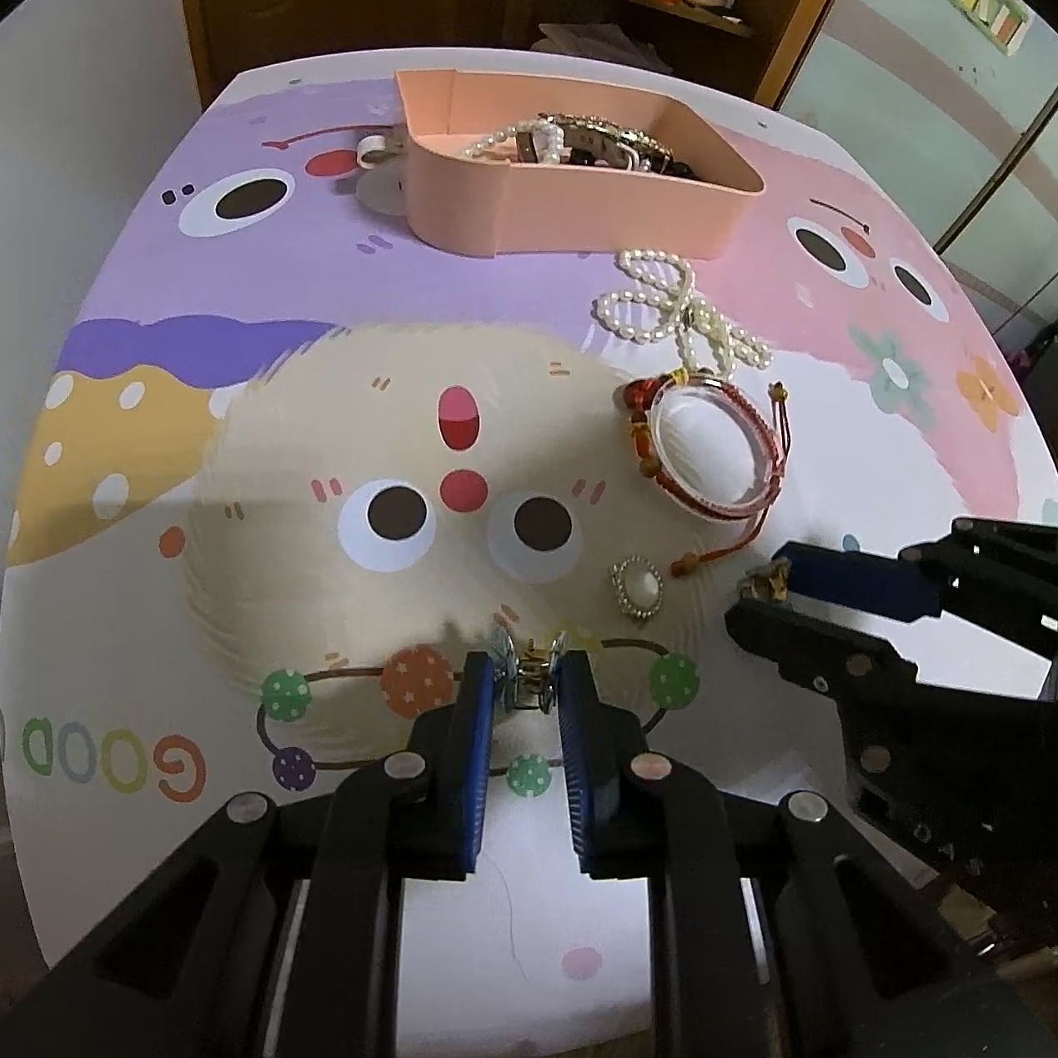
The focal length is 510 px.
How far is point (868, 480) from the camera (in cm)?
18.7
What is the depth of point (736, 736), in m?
0.143
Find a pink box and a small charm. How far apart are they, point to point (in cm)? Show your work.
Pink box: pixel (466, 205), depth ≈ 16.9 cm
Small charm: pixel (637, 581), depth ≈ 15.5 cm
Offset in the image plane ≈ 15.4 cm
Depth offset = 16.9 - 15.5 = 1.4 cm
Straight-line distance = sqrt(offset in the image plane^2 + depth offset^2) = sqrt(15.4^2 + 1.4^2) = 15.5 cm
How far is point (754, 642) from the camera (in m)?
0.140
